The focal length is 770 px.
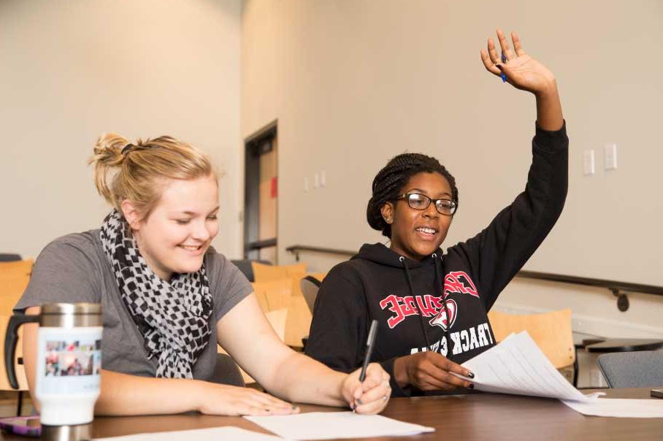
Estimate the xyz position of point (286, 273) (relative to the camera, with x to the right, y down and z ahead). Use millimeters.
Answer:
(-329, 388, 5633)

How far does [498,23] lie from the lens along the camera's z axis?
165 inches

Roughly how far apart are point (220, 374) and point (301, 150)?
5.87 metres

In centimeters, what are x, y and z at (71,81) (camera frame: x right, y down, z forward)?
(-304, -162, 900)

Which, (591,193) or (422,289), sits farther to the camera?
(591,193)

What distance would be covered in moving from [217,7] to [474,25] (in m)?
5.98

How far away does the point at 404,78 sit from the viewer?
17.4ft

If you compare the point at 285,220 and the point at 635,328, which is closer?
the point at 635,328

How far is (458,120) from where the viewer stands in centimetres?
457

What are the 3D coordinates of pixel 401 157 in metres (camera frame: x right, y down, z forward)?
(0.20, -0.18, 2.16)

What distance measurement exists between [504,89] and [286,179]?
4054 mm

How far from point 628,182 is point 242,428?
8.58 feet

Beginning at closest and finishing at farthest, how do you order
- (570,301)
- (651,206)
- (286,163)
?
(651,206), (570,301), (286,163)

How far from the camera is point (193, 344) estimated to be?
1528mm

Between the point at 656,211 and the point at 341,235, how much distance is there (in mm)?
3543

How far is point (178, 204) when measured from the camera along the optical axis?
1.45 m

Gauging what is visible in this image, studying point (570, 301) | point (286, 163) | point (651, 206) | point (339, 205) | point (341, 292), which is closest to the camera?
point (341, 292)

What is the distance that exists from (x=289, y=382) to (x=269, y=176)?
7.57 m

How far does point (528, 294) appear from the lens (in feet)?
13.2

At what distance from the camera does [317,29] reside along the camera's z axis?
7.08 m

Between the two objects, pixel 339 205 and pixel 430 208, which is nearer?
pixel 430 208

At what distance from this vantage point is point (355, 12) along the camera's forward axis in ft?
20.3

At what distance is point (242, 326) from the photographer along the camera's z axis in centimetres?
161
